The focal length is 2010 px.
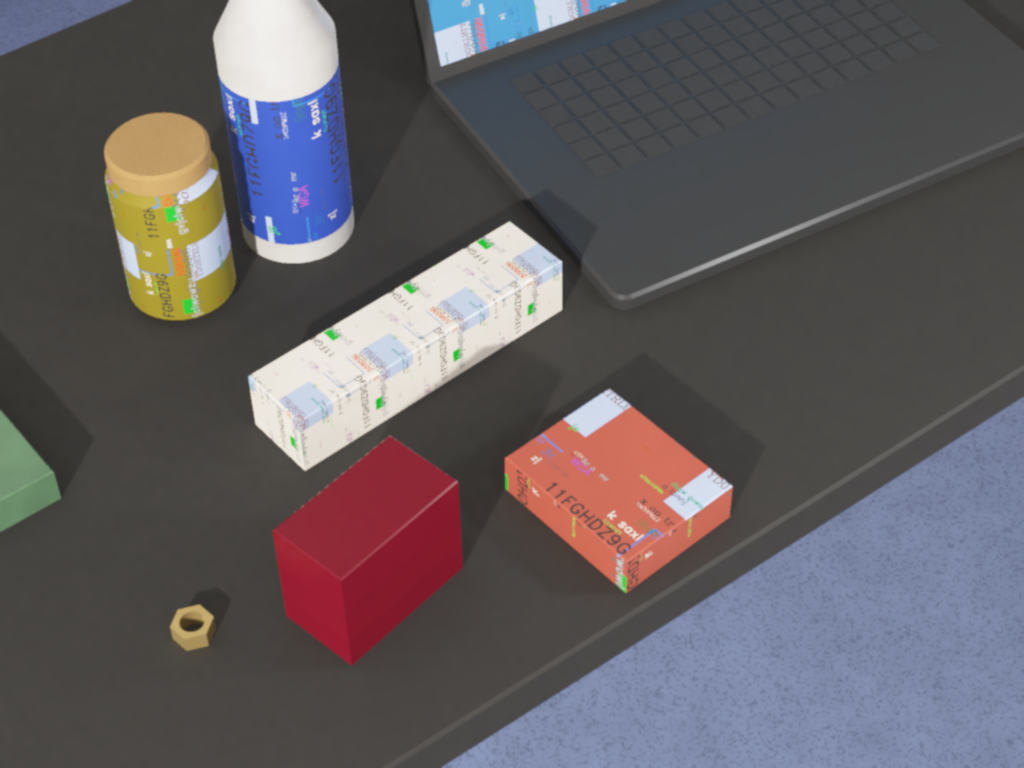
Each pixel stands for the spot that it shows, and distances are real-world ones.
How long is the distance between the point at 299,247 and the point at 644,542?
0.31 meters

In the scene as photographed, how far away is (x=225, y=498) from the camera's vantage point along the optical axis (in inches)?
42.56

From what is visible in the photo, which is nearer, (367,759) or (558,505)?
(367,759)

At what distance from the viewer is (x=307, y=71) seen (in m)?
1.11

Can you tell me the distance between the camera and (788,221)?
1.21 metres

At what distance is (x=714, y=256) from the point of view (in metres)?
1.19

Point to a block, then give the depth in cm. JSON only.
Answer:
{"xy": [369, 548], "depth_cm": 96.6}

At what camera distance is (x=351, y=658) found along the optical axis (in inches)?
39.38

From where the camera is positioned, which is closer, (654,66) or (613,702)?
(654,66)

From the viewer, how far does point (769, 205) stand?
1.22 meters

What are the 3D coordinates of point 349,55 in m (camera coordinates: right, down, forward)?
(-0.109, -0.220, 1.345)

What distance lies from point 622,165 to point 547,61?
0.12 metres

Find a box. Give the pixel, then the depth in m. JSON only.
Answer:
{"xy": [618, 489], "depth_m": 1.046}

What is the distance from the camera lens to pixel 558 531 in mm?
1057

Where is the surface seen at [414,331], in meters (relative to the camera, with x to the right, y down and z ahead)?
(-0.054, -0.029, 1.109)

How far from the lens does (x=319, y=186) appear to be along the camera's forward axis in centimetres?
117.0

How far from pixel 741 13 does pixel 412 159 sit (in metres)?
0.26

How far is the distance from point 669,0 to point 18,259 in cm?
46.9

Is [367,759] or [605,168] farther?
[605,168]
